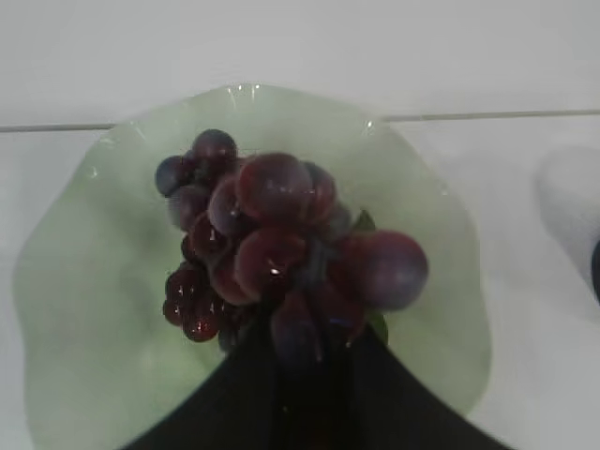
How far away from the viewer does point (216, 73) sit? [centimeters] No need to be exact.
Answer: It's roughly 32 cm from the lens.
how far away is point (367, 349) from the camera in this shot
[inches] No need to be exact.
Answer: The camera is 4 in from point (367, 349).
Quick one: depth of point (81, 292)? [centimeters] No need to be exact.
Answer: 25 cm from the camera.
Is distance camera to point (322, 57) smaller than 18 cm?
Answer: No.
